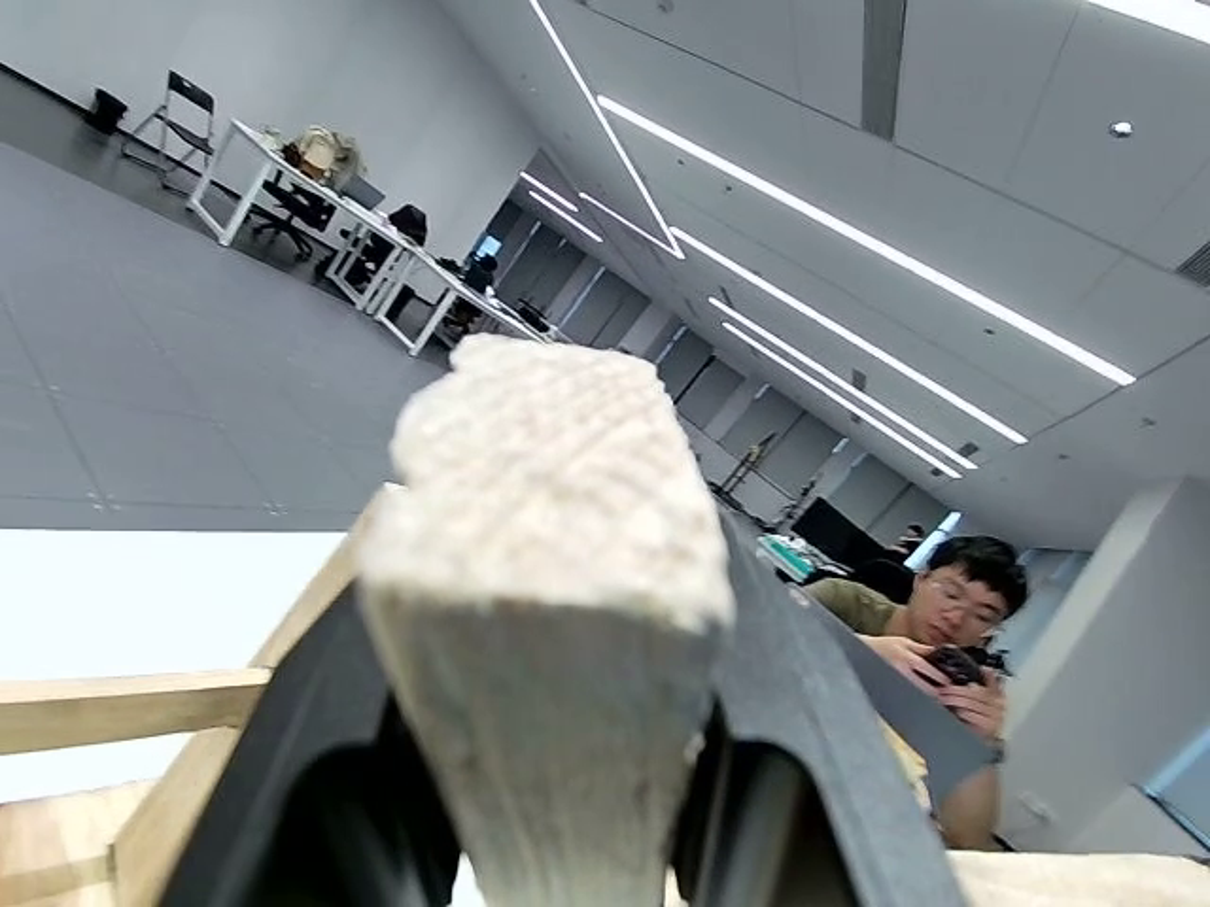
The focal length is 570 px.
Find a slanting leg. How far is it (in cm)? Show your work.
Position in the image: (549, 603)
Endpoints: (369, 621), (732, 621)
Apparent span = 732 - 369 = 363 px
True span ≈ 3.5 cm
Distance from the camera = focal length · true span / apparent span = 570 · 3.5 / 363 = 5.5 cm
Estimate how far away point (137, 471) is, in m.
1.50
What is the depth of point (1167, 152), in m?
1.83
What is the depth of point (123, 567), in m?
0.41
